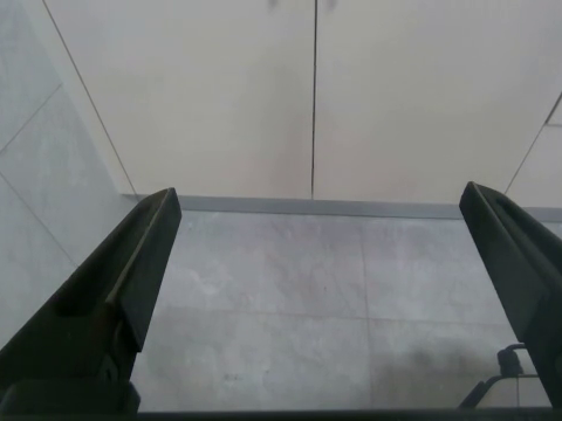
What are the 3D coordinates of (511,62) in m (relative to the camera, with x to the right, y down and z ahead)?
(0.374, -0.240, 0.594)

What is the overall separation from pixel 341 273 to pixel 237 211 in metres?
0.321

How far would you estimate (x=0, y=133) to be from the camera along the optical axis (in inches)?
22.05

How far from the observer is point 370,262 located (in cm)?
90.1

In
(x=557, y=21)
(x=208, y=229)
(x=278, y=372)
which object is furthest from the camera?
(x=208, y=229)

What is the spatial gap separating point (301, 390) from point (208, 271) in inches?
13.47

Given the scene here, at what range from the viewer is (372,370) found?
738 mm

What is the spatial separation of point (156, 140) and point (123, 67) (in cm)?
16.1

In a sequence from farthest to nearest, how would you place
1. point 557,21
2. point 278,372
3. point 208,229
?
point 208,229 > point 278,372 > point 557,21

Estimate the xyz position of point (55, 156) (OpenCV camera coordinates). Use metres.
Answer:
(-0.398, -0.096, 0.681)

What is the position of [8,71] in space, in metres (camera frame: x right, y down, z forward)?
(-0.404, -0.206, 0.573)

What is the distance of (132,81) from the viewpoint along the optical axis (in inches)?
26.77

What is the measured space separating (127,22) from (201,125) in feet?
0.697

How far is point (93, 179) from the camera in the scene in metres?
0.797

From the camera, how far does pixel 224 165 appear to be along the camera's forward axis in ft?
2.690

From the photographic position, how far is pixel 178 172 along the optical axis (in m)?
0.845

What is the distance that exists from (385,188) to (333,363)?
38.9 cm

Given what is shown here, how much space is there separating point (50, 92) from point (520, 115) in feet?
2.727

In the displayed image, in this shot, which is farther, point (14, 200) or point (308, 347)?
point (308, 347)

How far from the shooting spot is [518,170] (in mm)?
763

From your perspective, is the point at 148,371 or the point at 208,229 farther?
the point at 208,229

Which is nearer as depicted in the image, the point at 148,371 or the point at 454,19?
the point at 454,19

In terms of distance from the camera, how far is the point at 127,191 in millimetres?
903
